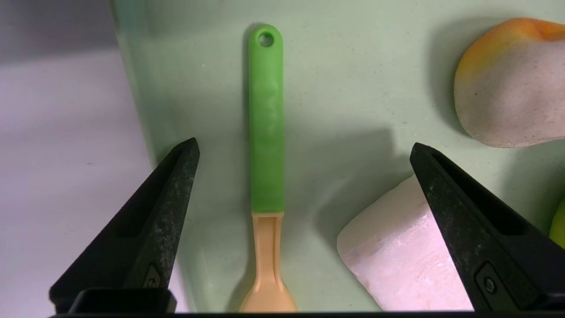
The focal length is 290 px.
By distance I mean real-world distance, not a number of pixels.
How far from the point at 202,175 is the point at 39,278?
95 mm

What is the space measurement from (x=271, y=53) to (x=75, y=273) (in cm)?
9.8

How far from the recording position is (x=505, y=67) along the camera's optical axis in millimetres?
105

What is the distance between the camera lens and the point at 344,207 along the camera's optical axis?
5.61 inches

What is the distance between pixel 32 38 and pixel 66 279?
108 mm

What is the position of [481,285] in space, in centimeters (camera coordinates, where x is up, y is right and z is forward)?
(-3.5, 5.6, 7.8)

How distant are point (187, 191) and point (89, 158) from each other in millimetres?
54

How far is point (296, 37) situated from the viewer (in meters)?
0.124

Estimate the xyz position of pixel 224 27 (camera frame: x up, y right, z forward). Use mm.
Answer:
(56, -24, 120)

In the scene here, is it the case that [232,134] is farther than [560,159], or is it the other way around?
[560,159]

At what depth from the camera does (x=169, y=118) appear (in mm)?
125

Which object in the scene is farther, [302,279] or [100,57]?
[302,279]

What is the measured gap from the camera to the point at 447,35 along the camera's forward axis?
5.13 inches

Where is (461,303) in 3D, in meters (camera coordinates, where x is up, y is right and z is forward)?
(-0.066, 0.083, 0.130)

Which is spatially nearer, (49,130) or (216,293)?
(49,130)

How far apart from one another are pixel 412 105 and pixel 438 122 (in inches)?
0.64

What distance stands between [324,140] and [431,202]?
5.2cm

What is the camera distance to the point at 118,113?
0.124 metres

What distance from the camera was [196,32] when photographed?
11.9cm

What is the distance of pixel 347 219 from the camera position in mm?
144

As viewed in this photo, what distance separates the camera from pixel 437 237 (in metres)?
0.121
